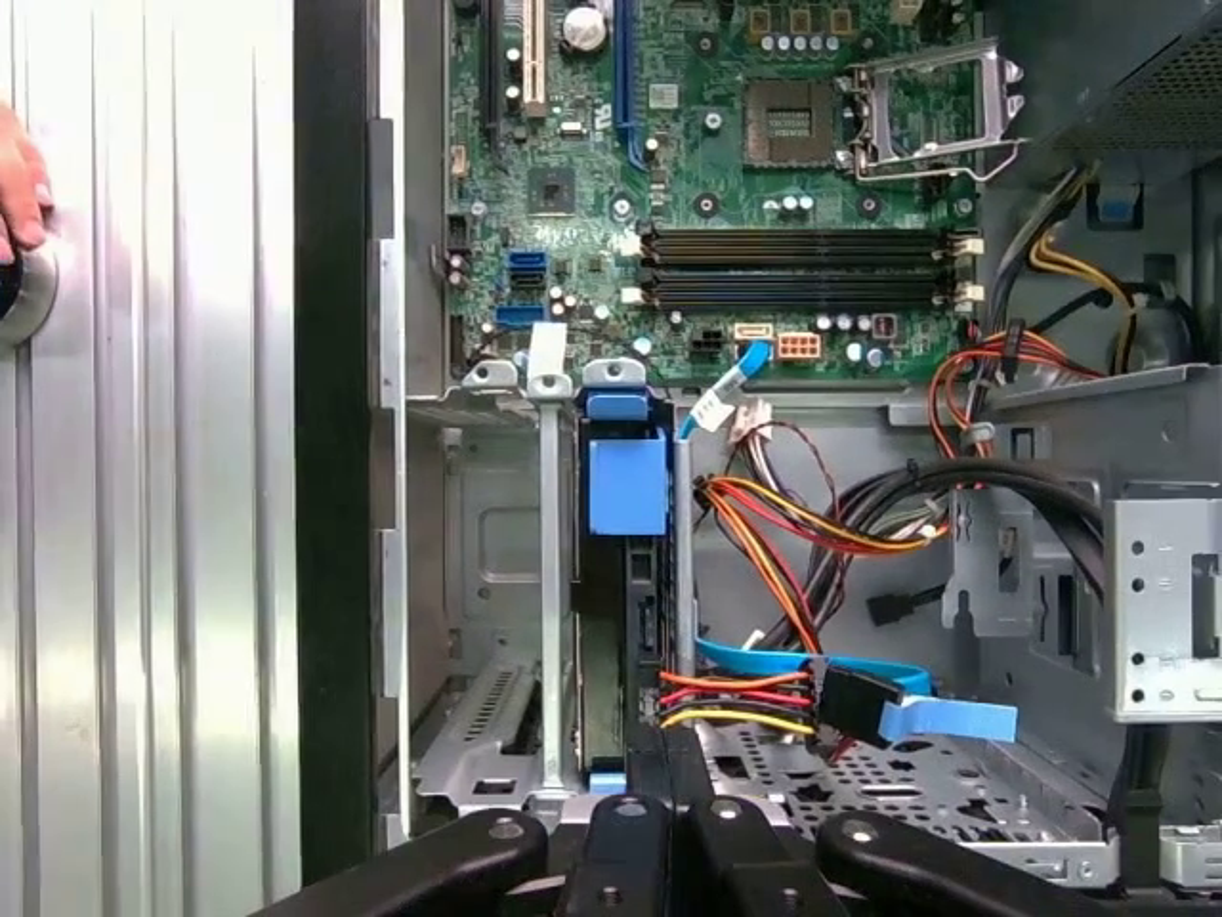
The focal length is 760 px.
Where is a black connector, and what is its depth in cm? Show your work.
Pixel: (854, 696)
Opposite edges: (820, 694), (882, 713)
Apparent size = √((882 − 820)² + (713 − 694)²) = 65 px
Real size ≈ 1.4 cm
Depth = focal length × real size / apparent size = 760 × 1.4 / 65 = 16.4 cm
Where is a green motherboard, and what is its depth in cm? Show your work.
Pixel: (676, 123)
Opposite edges: (449, 192), (974, 192)
Apparent size = 974 − 449 = 525 px
Real size ≈ 24.4 cm
Depth = focal length × real size / apparent size = 760 × 24.4 / 525 = 35.3 cm
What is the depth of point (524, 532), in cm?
36.5
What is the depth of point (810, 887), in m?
0.089
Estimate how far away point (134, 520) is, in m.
0.369
